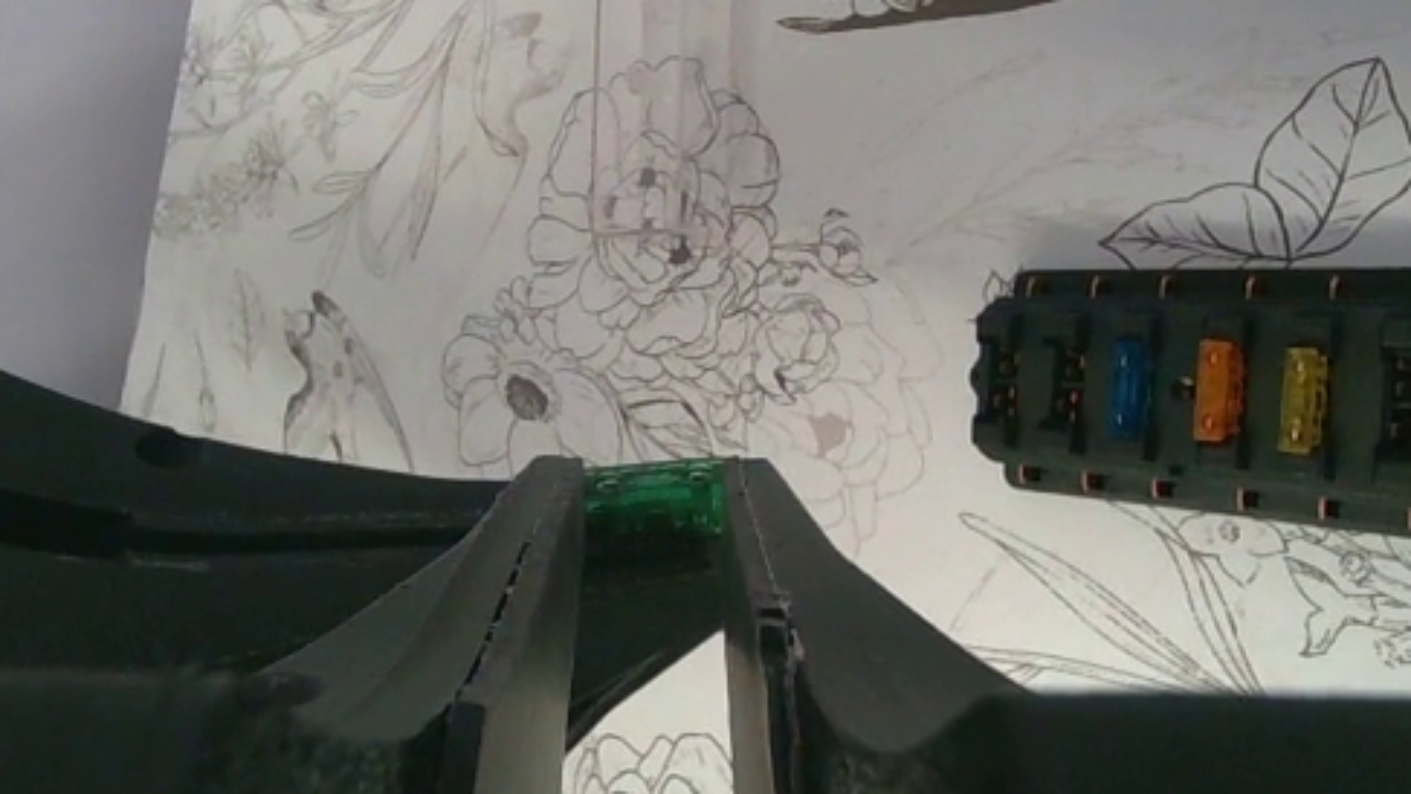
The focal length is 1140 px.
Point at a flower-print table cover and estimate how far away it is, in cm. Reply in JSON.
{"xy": [676, 10], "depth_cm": 36.2}
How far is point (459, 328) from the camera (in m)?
0.43
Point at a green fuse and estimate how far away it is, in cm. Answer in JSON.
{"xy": [644, 499], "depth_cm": 15.6}
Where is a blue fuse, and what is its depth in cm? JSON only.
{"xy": [1128, 412], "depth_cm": 22.7}
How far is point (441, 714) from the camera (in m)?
0.07
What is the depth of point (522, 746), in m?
0.09
